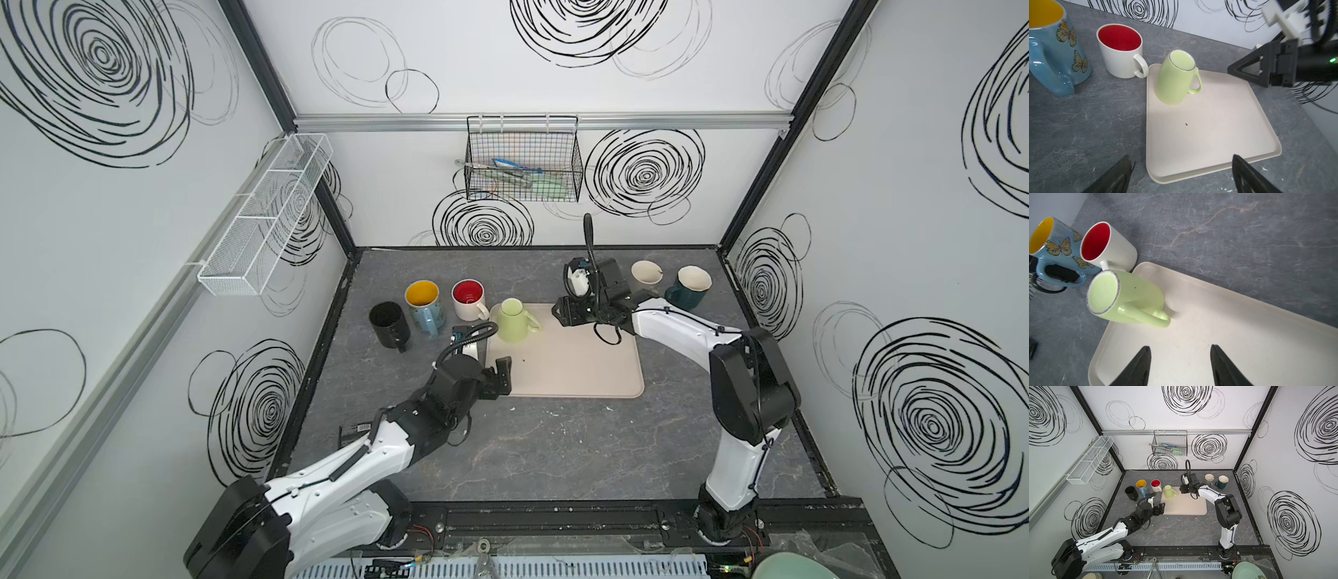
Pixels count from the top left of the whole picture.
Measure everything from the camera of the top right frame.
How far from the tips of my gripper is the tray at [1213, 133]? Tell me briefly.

I estimate 0.201 meters.

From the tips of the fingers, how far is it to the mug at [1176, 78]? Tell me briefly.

It measures 0.145 meters.

